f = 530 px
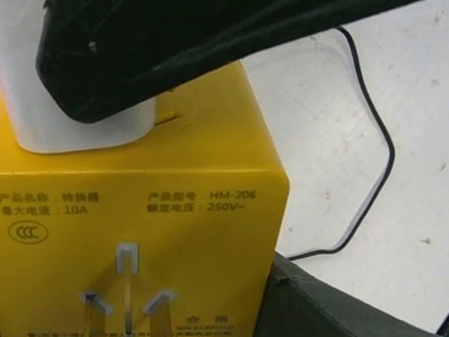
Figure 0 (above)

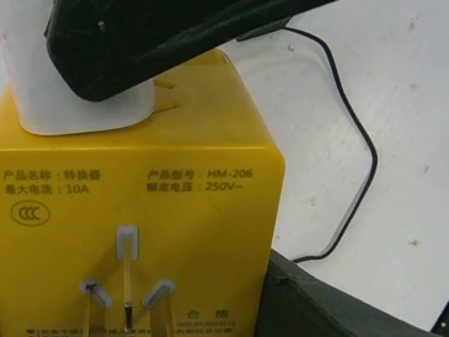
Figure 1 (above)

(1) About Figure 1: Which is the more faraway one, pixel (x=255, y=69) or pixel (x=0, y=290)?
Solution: pixel (x=255, y=69)
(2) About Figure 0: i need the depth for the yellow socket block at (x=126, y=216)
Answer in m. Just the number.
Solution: 0.096
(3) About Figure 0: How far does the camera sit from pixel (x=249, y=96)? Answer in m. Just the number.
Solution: 0.116
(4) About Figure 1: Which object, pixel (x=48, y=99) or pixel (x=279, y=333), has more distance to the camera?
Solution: pixel (x=279, y=333)
